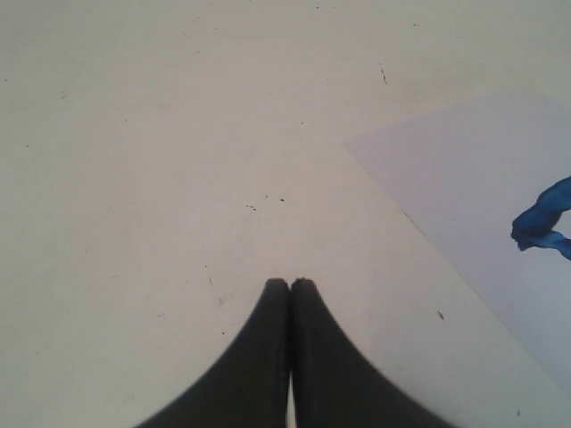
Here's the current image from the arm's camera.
Which is nearer to the camera, would you say: the paper at pixel x=482, y=187 or the point at x=348, y=407?
point at x=348, y=407
Say which is more distant from the camera: the blue triangle at pixel x=542, y=222 or the point at x=462, y=93.
point at x=462, y=93
Let me check the distance from the blue triangle at pixel x=542, y=222 to the point at x=235, y=22. In cm, please.
41.8
Give me the depth of the point at x=119, y=326. In cm, please.
25.3
